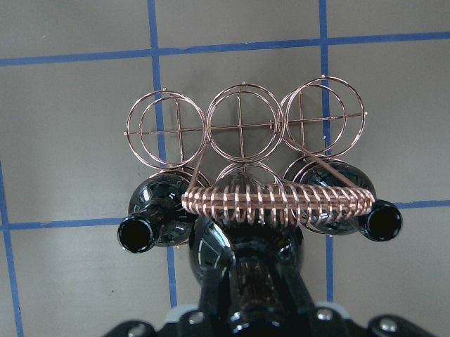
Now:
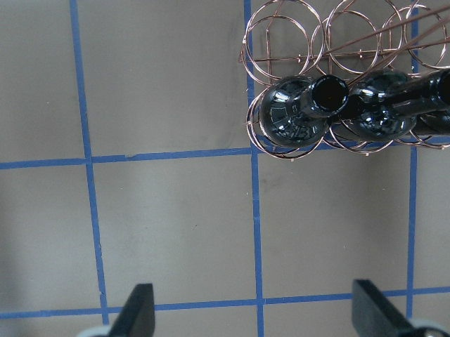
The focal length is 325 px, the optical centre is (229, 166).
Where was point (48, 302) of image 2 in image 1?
out of view
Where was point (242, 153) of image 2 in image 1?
hidden
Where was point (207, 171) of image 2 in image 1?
hidden
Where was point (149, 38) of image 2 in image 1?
[61, 110]
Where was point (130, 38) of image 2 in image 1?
[43, 110]
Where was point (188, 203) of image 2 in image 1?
[104, 270]
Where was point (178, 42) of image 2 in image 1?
[89, 114]
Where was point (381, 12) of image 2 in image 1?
[290, 83]
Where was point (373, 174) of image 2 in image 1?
hidden
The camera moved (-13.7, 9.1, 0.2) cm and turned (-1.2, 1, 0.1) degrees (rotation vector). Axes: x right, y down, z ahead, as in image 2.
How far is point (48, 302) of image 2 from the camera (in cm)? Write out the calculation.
Same point in image 1: out of view, so can't triangulate
Depth by eye ≈ 50.9 cm
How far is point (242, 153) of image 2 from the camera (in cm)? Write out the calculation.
Same point in image 1: hidden, so can't triangulate
Depth by eye ≈ 48.1 cm
